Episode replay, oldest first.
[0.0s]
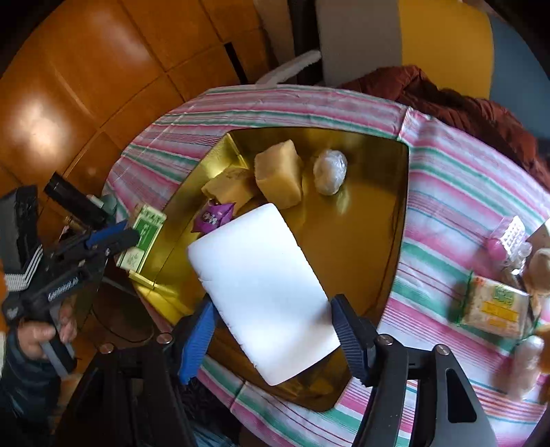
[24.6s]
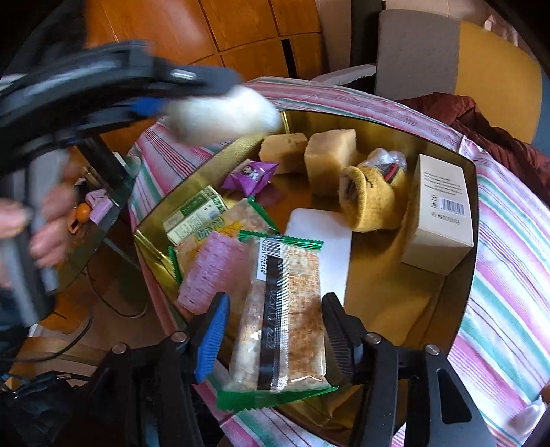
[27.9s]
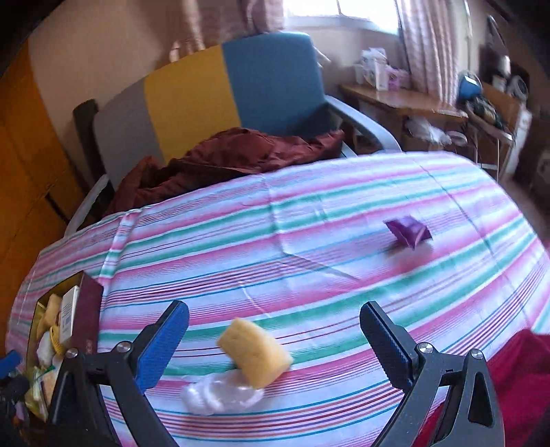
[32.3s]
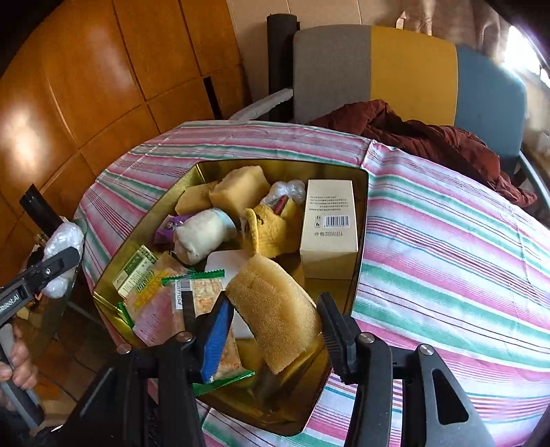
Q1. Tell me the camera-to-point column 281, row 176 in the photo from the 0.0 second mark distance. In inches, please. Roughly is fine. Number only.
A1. 9

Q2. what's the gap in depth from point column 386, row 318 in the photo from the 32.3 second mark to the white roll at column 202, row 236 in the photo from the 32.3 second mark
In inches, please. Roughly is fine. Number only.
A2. 2

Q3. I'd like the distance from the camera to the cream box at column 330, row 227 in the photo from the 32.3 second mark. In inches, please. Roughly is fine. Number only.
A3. 7

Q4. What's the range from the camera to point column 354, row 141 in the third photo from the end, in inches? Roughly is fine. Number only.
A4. 8

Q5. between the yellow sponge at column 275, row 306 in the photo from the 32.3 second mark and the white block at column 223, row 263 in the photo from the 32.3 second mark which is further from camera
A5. white block

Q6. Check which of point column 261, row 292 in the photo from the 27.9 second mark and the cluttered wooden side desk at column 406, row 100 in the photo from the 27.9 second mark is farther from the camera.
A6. cluttered wooden side desk at column 406, row 100 in the photo from the 27.9 second mark

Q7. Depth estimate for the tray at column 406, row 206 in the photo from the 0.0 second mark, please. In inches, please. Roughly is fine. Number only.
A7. 6

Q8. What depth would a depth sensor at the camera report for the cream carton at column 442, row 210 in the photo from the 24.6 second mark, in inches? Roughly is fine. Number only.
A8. 5

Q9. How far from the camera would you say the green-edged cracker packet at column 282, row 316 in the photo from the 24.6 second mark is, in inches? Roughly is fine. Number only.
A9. 4

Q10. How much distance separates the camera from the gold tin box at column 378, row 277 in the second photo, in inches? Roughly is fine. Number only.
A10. 6

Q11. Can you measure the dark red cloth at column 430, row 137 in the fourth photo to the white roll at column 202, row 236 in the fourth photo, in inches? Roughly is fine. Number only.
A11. 21

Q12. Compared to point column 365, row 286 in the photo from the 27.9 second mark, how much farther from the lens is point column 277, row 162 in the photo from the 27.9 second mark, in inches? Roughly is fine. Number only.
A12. 8

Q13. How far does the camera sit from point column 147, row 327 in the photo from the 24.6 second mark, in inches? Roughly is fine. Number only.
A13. 30

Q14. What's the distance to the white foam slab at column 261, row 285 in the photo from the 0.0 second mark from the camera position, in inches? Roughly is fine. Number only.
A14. 4

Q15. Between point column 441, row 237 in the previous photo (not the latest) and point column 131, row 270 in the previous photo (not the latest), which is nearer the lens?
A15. point column 441, row 237 in the previous photo (not the latest)

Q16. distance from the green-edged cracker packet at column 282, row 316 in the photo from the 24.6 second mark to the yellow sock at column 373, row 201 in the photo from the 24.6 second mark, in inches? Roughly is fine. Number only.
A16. 4

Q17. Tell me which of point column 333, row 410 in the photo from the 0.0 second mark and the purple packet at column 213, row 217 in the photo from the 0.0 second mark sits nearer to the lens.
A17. point column 333, row 410 in the photo from the 0.0 second mark

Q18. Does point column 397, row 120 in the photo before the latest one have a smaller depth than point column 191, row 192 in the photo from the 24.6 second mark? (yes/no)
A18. No.

